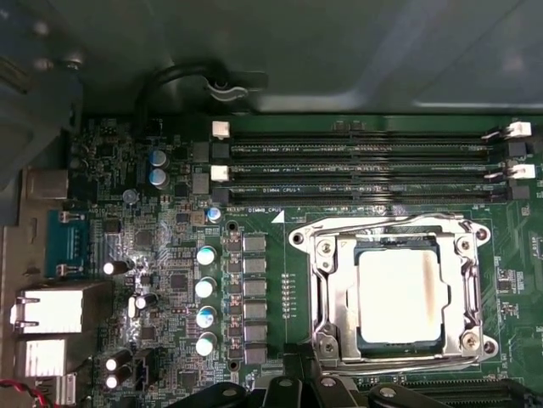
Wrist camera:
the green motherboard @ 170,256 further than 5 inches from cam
Yes
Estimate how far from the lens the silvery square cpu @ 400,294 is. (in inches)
6.2
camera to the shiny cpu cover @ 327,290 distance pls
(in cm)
15.9
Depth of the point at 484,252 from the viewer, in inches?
6.7
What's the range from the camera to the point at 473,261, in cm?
16.3
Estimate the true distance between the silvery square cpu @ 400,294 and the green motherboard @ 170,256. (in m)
0.111
